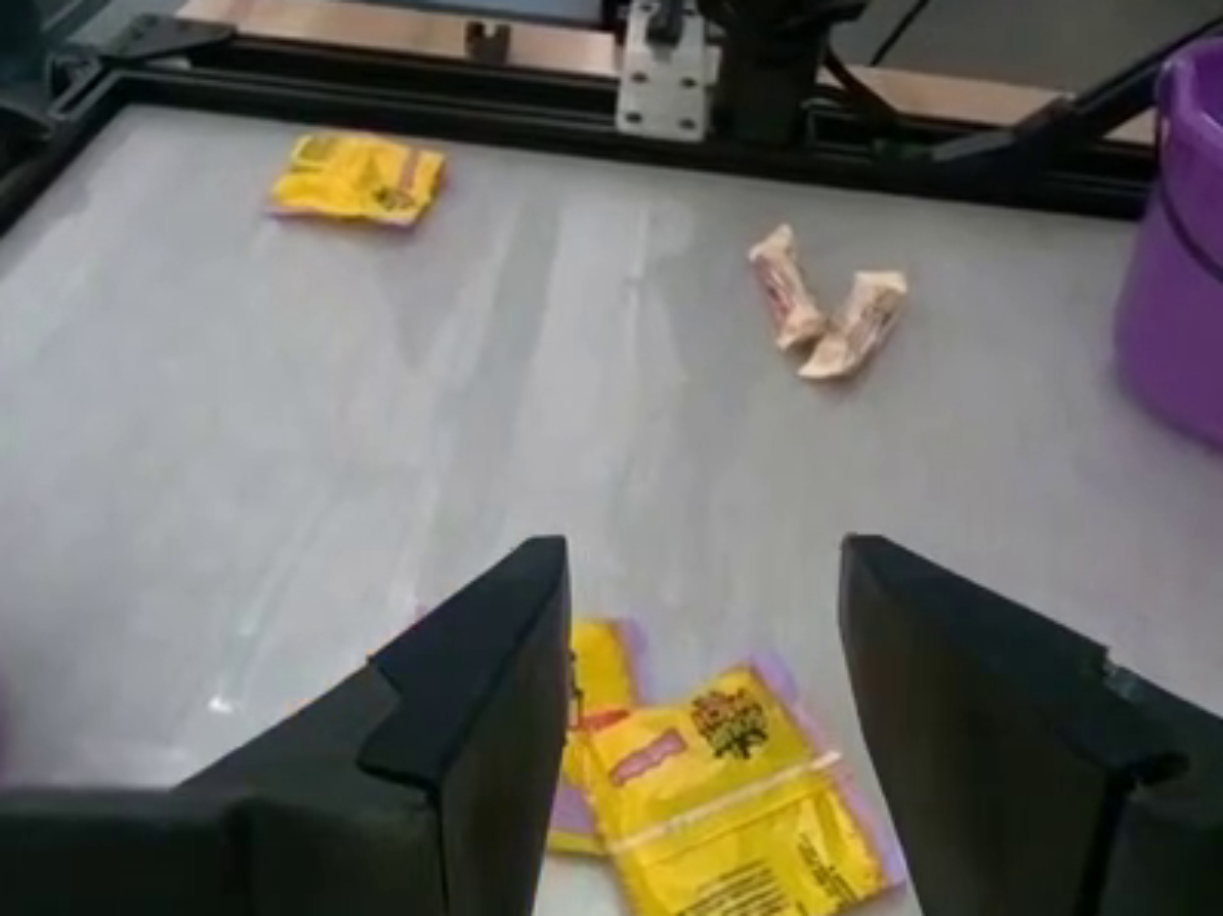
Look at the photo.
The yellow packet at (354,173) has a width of 0.078m.
